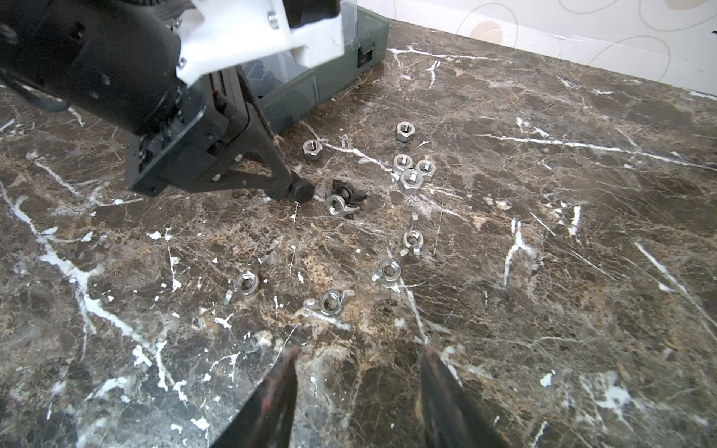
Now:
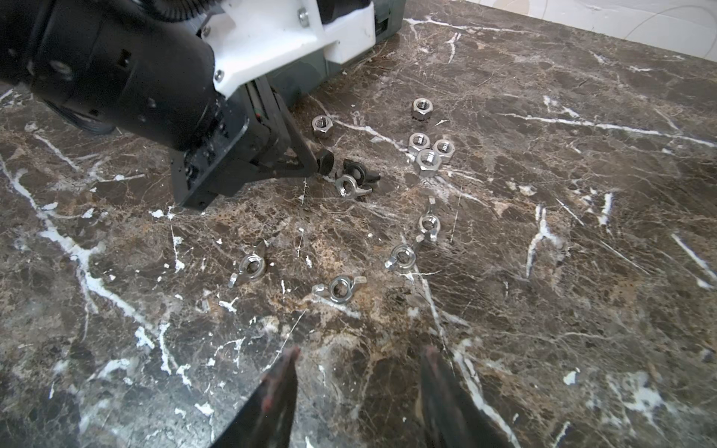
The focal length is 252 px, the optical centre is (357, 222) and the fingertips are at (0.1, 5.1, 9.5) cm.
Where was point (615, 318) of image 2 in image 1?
[586, 322]
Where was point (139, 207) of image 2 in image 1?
[138, 229]
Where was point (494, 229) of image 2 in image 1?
[474, 242]
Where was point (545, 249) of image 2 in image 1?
[521, 260]
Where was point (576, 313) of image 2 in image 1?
[550, 318]
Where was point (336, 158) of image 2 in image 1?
[326, 179]
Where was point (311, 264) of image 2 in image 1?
[303, 279]
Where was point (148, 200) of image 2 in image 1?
[146, 222]
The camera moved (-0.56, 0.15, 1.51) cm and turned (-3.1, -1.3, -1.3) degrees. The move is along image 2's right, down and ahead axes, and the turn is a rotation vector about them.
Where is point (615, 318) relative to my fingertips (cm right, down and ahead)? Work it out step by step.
Match in image 1: (586, 322)
Lens distortion: small
With the camera's turn undone = (586, 322) rotated by (3.1, 1.3, 1.3) degrees = (590, 314)
Shift in x = 590 - 615 = -25 px
Pixels from centre = 590 - 357 = 233 px
Depth = (focal length * move right - pixels from centre * move ahead) / shift = (252 * (-0.56) - 233 * 1.51) / (-25) = (-141.12 - 351.83) / (-25) = -492.95 / (-25) = 19.7 cm
Right of the camera ≈ 20.3 cm
Down from the camera ≈ 7.1 cm
From the fingertips = (right, down, depth) - fingertips = (20.3, 7.1, 19.7) - (0.1, 5.1, 9.5) = (20.2, 2.0, 10.2) cm
If I closed now, would that point be between the fingertips? no
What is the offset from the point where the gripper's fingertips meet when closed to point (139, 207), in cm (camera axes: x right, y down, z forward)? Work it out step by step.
Match in image 1: (138, 229)
Lens distortion: small
With the camera's turn undone = (138, 229) rotated by (3.1, 1.3, 1.3) degrees = (148, 211)
Shift in x = 148 - 139 = 9 px, too small to triangulate
Depth by eye ≈ 23.2 cm
Right of the camera = (x - centre x) * depth / focal length = (139 - 357) * 23.2 / 252 = -20.1 cm
Down from the camera = (y - centre y) * depth / focal length = (207 - 222) * 23.2 / 252 = -1.4 cm
From the fingertips = (right, down, depth) - fingertips = (-20.1, -1.4, 23.2) - (0.1, 5.1, 9.5) = (-20.2, -6.5, 13.7) cm
If I closed now, would that point be between the fingertips? no
